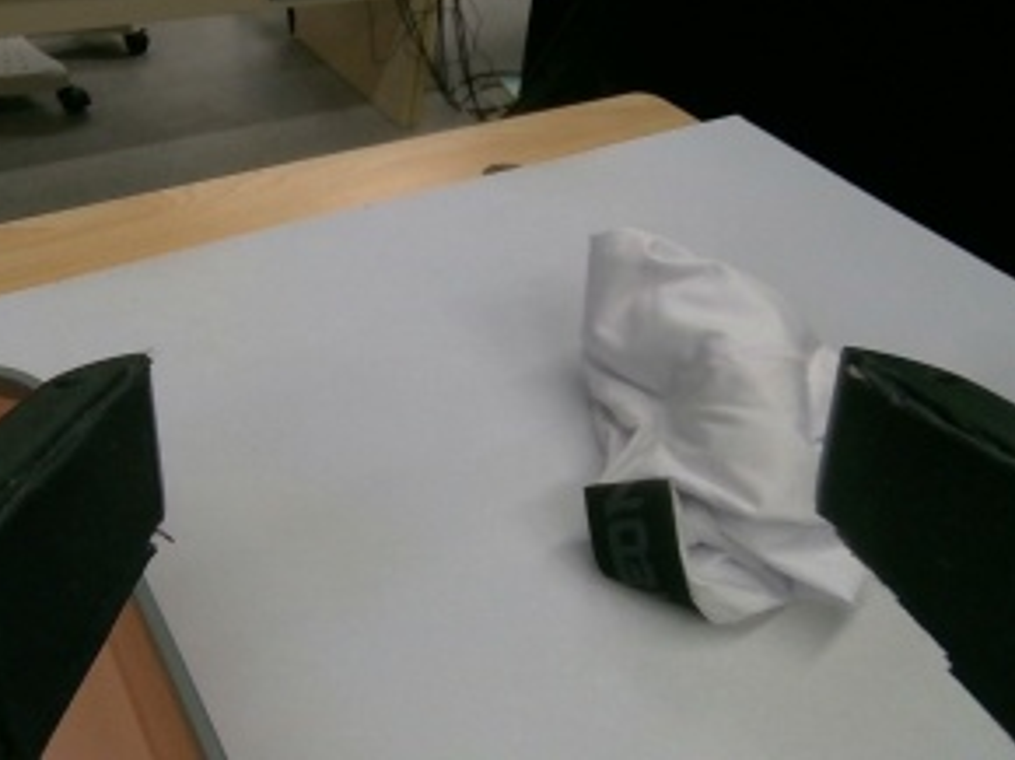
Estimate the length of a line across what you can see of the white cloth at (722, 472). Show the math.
Actual size ≈ 16.0 cm
Opposite edges: (695, 259), (741, 616)
Size in pixels = √((741 − 695)² + (616 − 259)²) = 360 px
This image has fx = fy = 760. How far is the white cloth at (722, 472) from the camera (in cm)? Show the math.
Distance = focal length × actual size / size in pixels = 760 × 16.0 / 360 = 33.8 cm
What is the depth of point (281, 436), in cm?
35.8
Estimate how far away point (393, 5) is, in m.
1.697
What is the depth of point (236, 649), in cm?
28.2
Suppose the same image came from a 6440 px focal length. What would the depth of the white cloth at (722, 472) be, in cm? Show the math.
Distance = focal length × actual size / size in pixels = 6440 × 16.0 / 360 = 286.2 cm
